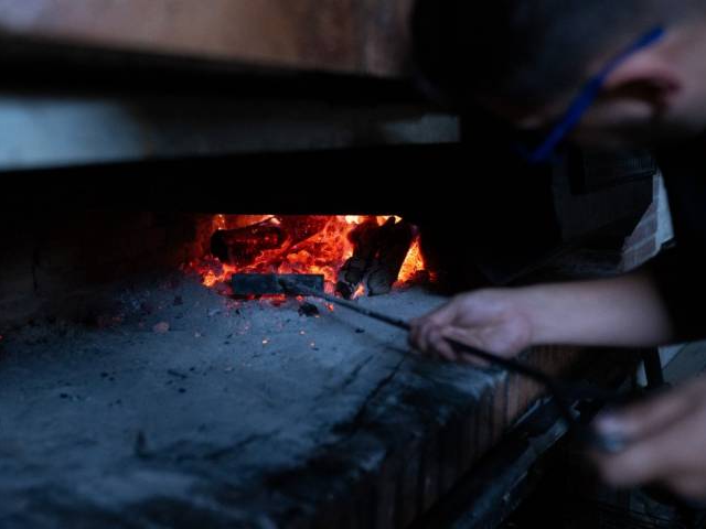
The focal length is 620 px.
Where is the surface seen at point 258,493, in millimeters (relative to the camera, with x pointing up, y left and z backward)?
(-311, 128, -845)

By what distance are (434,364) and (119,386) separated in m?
0.62

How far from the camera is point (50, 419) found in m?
1.05

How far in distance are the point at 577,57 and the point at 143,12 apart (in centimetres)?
39

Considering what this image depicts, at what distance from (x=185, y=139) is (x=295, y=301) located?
0.98 metres

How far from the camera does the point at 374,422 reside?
3.43ft

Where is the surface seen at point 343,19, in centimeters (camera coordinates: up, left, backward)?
(26, 1, -67)

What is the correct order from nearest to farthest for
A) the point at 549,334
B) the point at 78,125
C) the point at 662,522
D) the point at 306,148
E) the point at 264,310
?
the point at 78,125 < the point at 306,148 < the point at 549,334 < the point at 264,310 < the point at 662,522

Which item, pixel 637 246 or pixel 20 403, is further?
pixel 637 246

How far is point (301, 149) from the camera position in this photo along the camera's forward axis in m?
0.89

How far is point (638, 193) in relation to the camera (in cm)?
204

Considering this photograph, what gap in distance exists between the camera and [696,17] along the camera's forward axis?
0.59 metres

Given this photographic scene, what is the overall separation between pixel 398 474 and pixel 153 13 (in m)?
0.76

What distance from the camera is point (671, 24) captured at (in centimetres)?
58

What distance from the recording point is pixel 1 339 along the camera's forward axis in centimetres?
138

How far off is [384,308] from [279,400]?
0.55 meters

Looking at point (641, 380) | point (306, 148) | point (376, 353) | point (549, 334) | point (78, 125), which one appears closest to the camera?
point (78, 125)

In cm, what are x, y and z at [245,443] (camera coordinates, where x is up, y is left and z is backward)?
(-28, 17, -97)

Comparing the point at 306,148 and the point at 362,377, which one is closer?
the point at 306,148

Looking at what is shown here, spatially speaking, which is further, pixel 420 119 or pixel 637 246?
pixel 637 246

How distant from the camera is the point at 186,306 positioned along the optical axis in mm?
1633

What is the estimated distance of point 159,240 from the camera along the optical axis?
182 cm

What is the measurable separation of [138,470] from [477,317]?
1.96 feet
